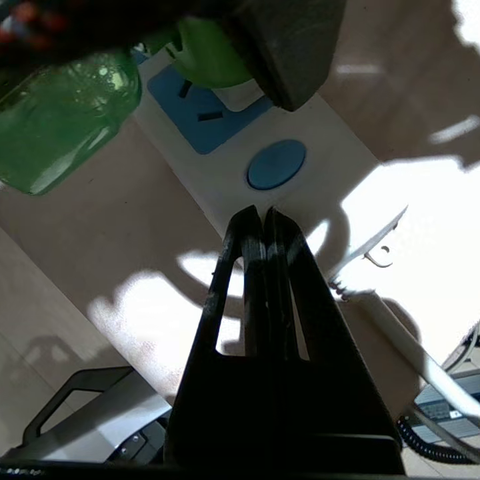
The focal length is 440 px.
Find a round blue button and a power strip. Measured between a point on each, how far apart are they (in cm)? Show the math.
Round blue button: pixel (275, 164), depth ≈ 13.5 cm
Power strip: pixel (322, 179), depth ≈ 13.2 cm
Offset in the image plane ≈ 1.5 cm
Depth offset = 13.5 − 13.2 = 0.3 cm
Straight-line distance = √(offset in the image plane² + depth offset²) = √(1.5² + 0.3²) = 1.5 cm
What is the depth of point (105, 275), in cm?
15.5
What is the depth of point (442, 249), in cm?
13.5
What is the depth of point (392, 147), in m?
0.14
